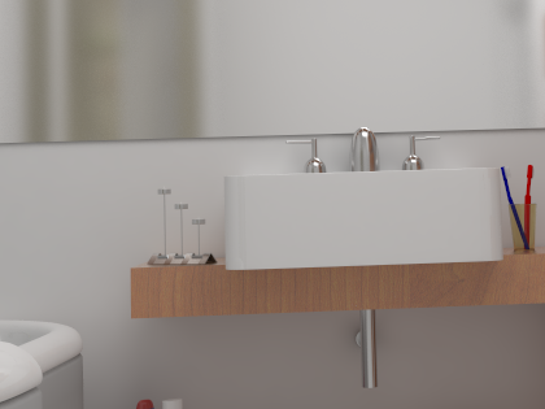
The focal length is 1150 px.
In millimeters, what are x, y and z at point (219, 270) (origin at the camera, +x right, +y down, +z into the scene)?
(-127, 161, 2891)

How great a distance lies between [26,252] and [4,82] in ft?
1.55

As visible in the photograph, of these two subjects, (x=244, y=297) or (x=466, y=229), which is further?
(x=244, y=297)

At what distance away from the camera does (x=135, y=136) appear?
10.7ft

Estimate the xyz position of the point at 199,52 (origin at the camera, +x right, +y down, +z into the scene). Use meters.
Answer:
(-0.21, -0.43, 3.24)

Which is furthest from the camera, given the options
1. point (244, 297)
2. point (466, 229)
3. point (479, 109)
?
point (479, 109)

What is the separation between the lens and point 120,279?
3.26 meters

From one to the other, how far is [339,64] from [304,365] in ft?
2.76

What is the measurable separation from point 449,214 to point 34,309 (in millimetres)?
1241

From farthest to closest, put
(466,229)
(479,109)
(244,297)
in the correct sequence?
1. (479,109)
2. (244,297)
3. (466,229)

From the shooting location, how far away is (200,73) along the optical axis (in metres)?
3.24

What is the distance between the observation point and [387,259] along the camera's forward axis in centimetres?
269

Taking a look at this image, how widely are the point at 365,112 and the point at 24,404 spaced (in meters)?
1.60

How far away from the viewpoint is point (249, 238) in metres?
2.70

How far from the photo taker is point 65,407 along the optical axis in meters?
2.75

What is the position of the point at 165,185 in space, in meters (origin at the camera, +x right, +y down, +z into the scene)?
(-0.30, -0.06, 3.26)

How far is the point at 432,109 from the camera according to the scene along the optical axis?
3.22m

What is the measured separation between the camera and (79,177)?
327 cm

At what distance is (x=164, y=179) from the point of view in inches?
128

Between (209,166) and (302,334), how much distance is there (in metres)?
0.53

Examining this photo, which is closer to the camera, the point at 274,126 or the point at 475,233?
the point at 475,233

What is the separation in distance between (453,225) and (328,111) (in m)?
0.68

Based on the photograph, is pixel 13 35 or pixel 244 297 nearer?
pixel 244 297
